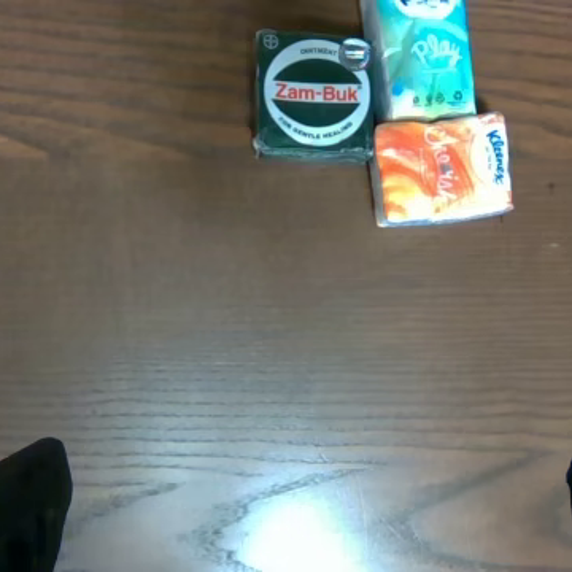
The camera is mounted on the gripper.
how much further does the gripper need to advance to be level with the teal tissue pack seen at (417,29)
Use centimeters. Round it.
Approximately 23 centimeters.

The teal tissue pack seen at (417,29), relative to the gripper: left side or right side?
For the teal tissue pack seen at (417,29), it's right.

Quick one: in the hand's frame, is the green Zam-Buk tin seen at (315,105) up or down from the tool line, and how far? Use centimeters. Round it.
In the gripper's own frame, the vertical correction needed to align with the green Zam-Buk tin seen at (315,105) is 4 centimeters up.

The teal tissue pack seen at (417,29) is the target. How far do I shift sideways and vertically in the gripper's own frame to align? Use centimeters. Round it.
To line the gripper up with the teal tissue pack seen at (417,29) in its own frame, it should move 5 centimeters right and 8 centimeters up.

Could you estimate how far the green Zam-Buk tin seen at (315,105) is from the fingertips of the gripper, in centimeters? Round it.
Around 22 centimeters to the green Zam-Buk tin seen at (315,105).

